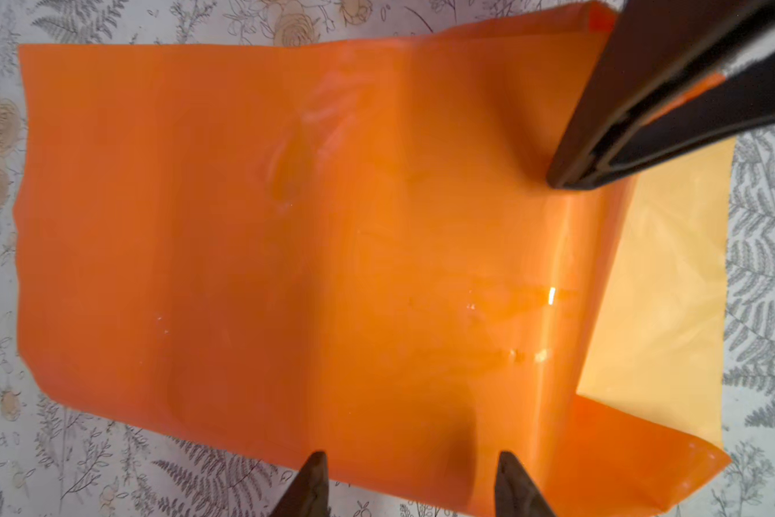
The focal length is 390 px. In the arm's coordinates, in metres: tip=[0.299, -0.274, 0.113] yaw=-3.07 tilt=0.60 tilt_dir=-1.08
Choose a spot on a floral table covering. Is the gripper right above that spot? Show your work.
Floral table covering: pixel (21, 488)
Spot straight below the gripper: (428, 446)
Gap right in the picture ≈ -0.296 m
Gap up in the picture ≈ -0.085 m
Picture right, in the arm's axes = (cos(yaw), sin(yaw)) = (cos(-3.07), sin(-3.07)) = (-0.997, -0.072)
Picture up, in the arm's axes = (-sin(yaw), cos(yaw)) = (0.072, -0.997)
Move = gap right × picture right + gap up × picture up = -0.296 × (-0.997, -0.072) + (-0.085) × (0.072, -0.997) = (0.289, 0.106) m
New position = tip + move = (0.299, -0.274) + (0.289, 0.106) = (0.588, -0.168) m
Distance to move = √(0.289² + 0.106²) = 0.308 m
Lined up (within 0.02 m)? 0.308 ≥ 0.02, so no
